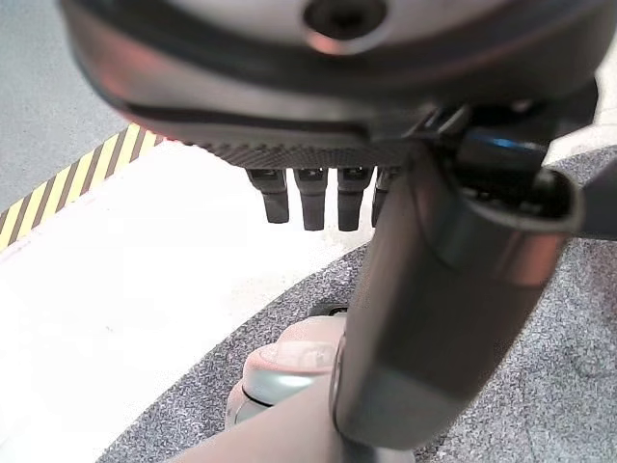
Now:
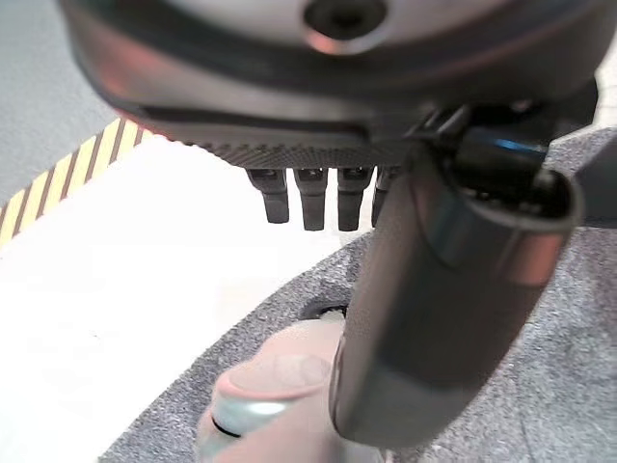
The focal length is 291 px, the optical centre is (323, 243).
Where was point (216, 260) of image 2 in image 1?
[230, 259]
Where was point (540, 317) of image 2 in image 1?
[547, 328]
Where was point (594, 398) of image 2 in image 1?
[600, 411]
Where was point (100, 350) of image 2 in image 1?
[113, 342]
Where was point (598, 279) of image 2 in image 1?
[605, 291]
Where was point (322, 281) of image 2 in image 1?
[332, 282]
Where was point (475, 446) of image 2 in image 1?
[480, 454]
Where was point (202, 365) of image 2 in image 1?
[212, 360]
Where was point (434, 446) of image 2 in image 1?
[439, 452]
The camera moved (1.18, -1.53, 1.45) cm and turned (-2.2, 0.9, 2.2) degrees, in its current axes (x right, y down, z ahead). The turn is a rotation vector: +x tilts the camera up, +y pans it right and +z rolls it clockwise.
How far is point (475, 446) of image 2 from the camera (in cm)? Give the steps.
In image 1: (480, 454)
Lens distortion: small
With the camera's turn undone = (480, 454) rotated by (2.2, -0.9, -2.2) degrees = (478, 430)
Shift in y = 430 - 446 = -16 px
Pixels from centre = 430 - 243 = 187 px
Depth = (focal length * move down - pixels from centre * move ahead) / shift = (291 * (-1.53) - 187 * 1.45) / (-16) = (-445.23 - 271.15) / (-16) = -716.38 / (-16) = 44.8 cm
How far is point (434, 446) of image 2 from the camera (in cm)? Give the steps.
In image 1: (439, 452)
Lens distortion: small
With the camera's turn undone = (439, 452) rotated by (2.2, -0.9, -2.2) degrees = (438, 430)
Shift in y = 430 - 446 = -16 px
Pixels from centre = 430 - 243 = 187 px
Depth = (focal length * move down - pixels from centre * move ahead) / shift = (291 * (-1.53) - 187 * 1.45) / (-16) = (-445.23 - 271.15) / (-16) = -716.38 / (-16) = 44.8 cm
